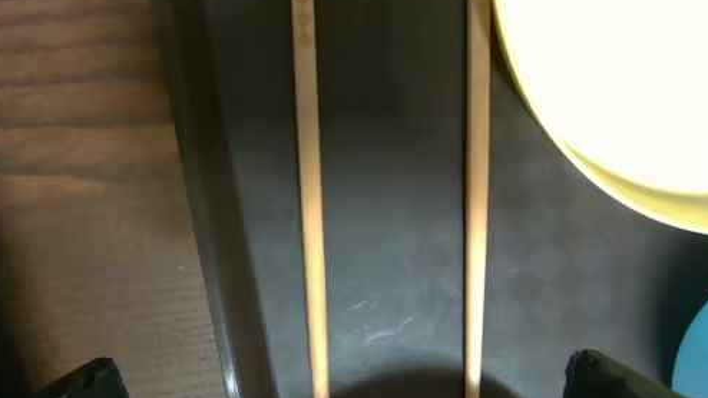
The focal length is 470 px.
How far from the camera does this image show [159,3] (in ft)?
0.505

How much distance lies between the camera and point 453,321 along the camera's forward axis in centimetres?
17.4

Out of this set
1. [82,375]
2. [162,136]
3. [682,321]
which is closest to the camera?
[82,375]

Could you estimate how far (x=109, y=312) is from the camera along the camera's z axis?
165 mm

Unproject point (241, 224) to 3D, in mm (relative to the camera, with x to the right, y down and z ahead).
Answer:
(-40, 9, 164)

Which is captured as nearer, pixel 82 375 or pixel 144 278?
pixel 82 375

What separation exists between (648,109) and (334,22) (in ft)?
0.381

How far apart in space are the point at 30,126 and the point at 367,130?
117 mm

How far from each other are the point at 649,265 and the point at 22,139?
9.18 inches

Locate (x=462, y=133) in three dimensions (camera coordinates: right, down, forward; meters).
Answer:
(0.038, -0.023, 0.167)

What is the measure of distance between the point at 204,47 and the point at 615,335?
0.185 metres

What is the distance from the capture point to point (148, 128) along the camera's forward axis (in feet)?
0.522

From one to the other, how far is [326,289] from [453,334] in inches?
2.01

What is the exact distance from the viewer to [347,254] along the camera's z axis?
16.8 cm

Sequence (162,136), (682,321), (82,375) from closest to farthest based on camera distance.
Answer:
(82,375) < (162,136) < (682,321)

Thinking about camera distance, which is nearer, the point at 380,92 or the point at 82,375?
the point at 82,375

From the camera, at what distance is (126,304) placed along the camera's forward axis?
0.165 m

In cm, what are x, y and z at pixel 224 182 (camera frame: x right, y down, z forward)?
(-4.5, -0.6, 16.2)

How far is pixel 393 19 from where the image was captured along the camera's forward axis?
16.1 cm

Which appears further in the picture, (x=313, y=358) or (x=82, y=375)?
(x=313, y=358)

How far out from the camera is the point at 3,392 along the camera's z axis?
0.164m

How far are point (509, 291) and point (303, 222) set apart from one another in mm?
81

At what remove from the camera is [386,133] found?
165 mm
